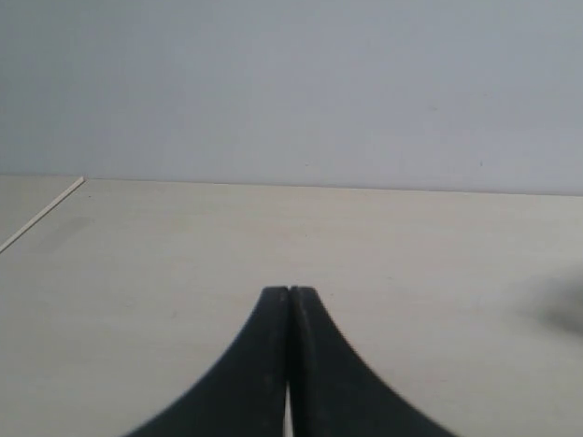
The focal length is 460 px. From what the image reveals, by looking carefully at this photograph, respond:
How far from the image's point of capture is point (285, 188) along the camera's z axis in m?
0.674

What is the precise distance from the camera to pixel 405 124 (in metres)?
0.605

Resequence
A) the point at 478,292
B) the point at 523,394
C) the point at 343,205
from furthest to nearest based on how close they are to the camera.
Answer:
1. the point at 343,205
2. the point at 478,292
3. the point at 523,394

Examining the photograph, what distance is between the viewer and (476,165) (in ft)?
2.055

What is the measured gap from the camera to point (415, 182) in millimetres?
652

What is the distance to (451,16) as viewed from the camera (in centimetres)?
52.5

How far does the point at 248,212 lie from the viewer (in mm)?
609

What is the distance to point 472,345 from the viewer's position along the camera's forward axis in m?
0.395

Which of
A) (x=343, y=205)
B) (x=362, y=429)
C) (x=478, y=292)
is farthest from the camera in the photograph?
(x=343, y=205)

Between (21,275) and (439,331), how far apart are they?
1.393 feet

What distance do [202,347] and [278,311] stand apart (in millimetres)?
318

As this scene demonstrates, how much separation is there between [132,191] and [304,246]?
0.292 meters

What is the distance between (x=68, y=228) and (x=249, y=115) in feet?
0.895

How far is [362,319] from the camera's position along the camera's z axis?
1.391 ft

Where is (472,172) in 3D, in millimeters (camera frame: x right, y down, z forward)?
(248, -64, 632)

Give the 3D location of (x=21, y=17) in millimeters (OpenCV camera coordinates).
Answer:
(-342, -256, 577)

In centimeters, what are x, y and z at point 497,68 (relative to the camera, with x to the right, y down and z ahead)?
(24.8, -18.1, 55.2)

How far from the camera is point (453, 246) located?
1.729 feet

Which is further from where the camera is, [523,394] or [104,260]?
[104,260]

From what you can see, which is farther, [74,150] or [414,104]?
[74,150]

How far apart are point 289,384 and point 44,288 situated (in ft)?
1.463

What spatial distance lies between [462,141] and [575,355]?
12.24 inches

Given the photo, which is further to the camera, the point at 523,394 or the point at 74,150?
the point at 74,150
